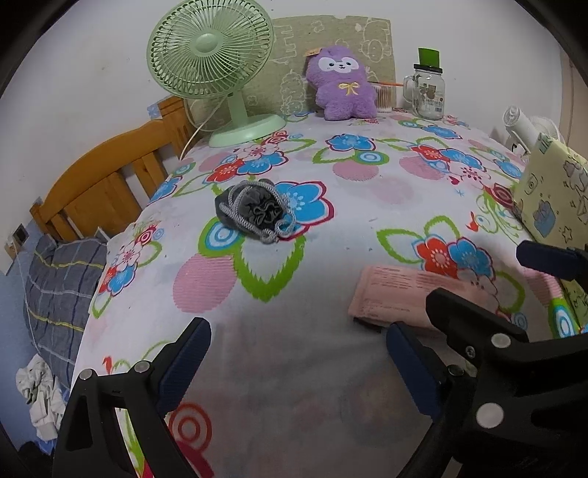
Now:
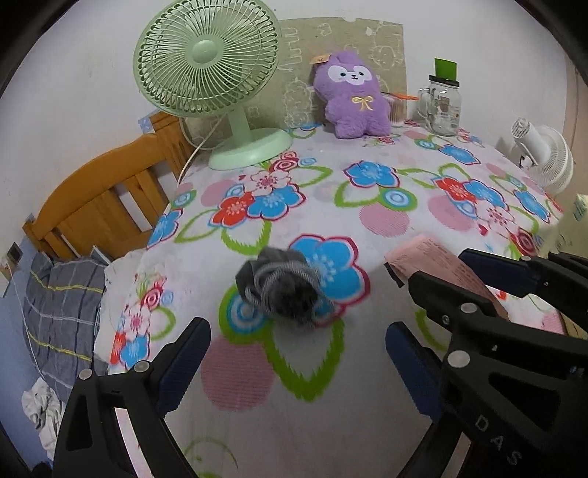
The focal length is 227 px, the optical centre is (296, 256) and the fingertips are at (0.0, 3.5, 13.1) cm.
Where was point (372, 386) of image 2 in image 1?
[327, 289]
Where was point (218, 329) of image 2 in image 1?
[196, 249]
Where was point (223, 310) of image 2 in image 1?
[203, 234]
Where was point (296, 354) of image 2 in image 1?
[258, 261]
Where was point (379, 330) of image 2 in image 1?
[339, 243]
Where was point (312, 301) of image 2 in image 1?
[275, 212]
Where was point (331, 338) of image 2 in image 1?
[293, 248]
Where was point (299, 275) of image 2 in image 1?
[263, 187]
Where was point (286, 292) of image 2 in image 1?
[251, 200]
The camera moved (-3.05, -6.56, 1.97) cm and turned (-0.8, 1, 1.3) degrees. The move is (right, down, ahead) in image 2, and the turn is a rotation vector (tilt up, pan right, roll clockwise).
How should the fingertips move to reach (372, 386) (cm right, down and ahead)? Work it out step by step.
In image 1: (327, 289)
Lens distortion: too large to triangulate
Depth by eye ≈ 12.2 cm
Right of the camera ≈ 4.9 cm
Down from the camera ≈ 8.3 cm
Offset = (right, down, depth) − fingertips = (4.9, 8.3, 12.2) − (0.0, 3.5, 13.1) = (4.9, 4.8, -0.9) cm
Is that point where the fingertips would close? no
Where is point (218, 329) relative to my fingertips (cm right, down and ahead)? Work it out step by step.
In image 1: (196, 249)
Lens distortion: too large to triangulate
Depth by eye ≈ 16.8 cm
Right of the camera ≈ -6.3 cm
Down from the camera ≈ 5.8 cm
Offset = (right, down, depth) − fingertips = (-6.3, 5.8, 16.8) − (0.0, 3.5, 13.1) = (-6.3, 2.3, 3.7) cm
Is that point where the fingertips would close? no
